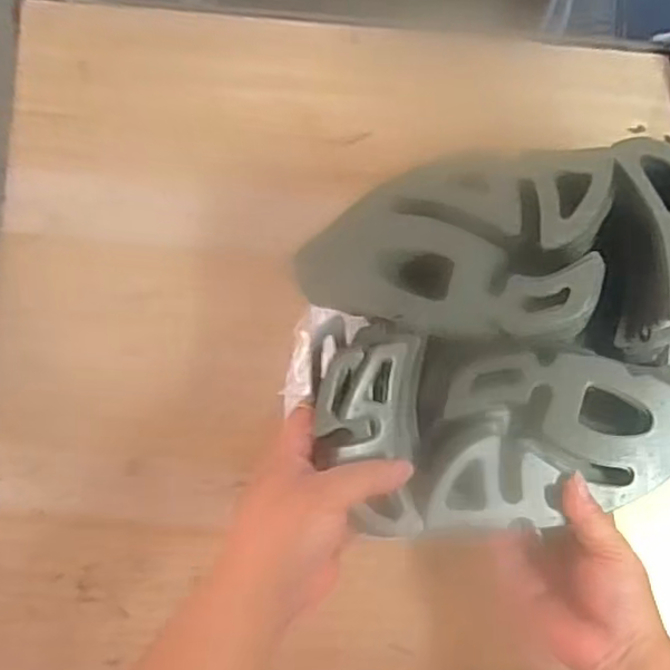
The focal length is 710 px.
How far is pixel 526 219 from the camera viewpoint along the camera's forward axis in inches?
16.94

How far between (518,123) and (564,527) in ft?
1.175

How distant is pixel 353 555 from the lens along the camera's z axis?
1.894ft

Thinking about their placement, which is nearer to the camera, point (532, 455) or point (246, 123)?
point (532, 455)

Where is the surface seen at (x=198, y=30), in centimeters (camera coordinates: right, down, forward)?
(-9.6, -23.6, 65.8)

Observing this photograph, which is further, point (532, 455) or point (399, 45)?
point (399, 45)

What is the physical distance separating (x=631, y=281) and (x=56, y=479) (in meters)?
0.474

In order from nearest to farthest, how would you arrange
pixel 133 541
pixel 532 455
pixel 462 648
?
pixel 532 455, pixel 462 648, pixel 133 541

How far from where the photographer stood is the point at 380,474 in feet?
1.345

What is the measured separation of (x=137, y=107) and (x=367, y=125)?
0.187 meters

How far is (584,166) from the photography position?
426 millimetres

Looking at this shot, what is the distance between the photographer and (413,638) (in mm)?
567

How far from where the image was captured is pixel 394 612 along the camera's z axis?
22.57 inches

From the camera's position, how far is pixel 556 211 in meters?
0.425

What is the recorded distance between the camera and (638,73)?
58.6 centimetres

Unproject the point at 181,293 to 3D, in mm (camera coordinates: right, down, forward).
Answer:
(-114, -26, 629)

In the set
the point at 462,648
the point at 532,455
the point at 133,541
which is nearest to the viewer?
the point at 532,455

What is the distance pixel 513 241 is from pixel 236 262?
0.863ft

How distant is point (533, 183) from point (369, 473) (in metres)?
0.199

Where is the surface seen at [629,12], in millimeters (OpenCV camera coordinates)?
(358, -379, 859)

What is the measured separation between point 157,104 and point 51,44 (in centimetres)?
9.8

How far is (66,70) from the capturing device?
68.4 centimetres
